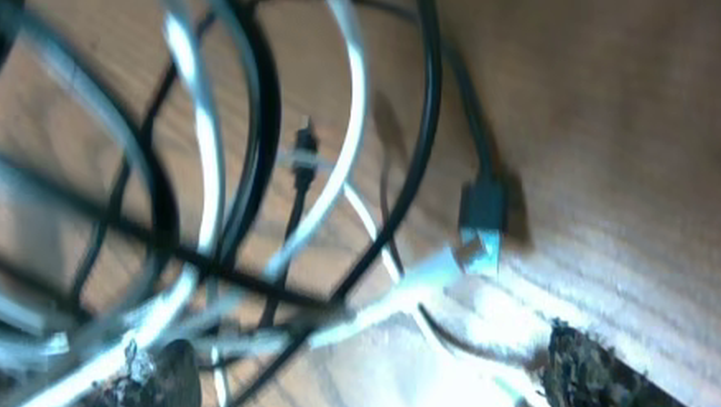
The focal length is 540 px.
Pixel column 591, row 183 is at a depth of 6.3 in.
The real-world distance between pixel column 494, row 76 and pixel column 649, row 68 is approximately 1.8 in.
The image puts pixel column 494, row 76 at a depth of 7.0 in.
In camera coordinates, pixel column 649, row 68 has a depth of 5.9 in.
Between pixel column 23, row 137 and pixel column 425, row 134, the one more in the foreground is pixel column 425, row 134.
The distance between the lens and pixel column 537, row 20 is 6.7 in.
